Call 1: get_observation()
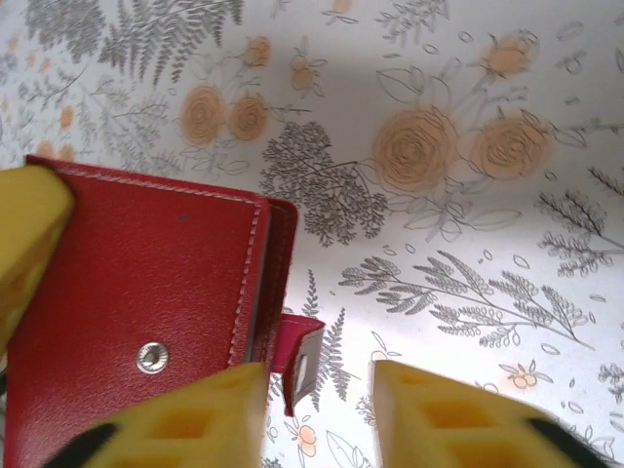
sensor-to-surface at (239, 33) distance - 23.6 cm
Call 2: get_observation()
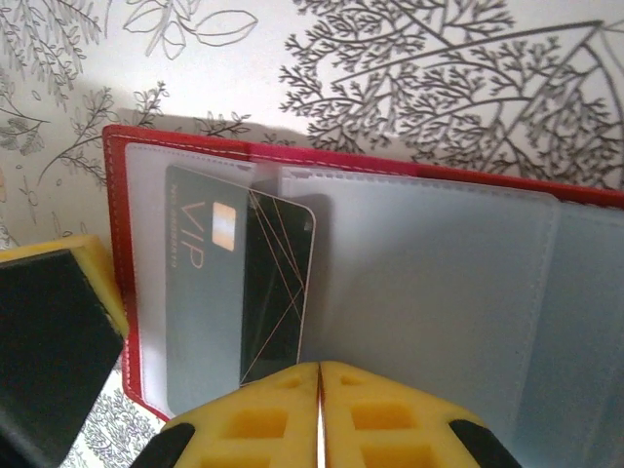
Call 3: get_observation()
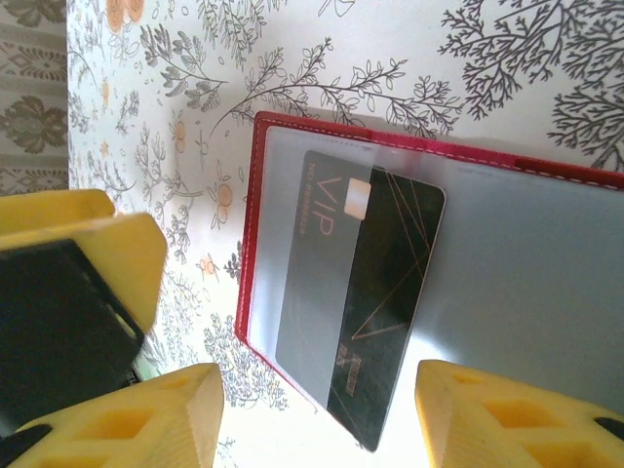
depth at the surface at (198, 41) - 19.2 cm
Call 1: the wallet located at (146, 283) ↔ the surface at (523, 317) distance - 14.6 cm
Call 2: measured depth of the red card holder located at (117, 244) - 13.2 cm
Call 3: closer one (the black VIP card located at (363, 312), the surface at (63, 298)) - the surface at (63, 298)
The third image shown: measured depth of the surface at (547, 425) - 6.6 cm
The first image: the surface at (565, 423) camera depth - 15.1 cm
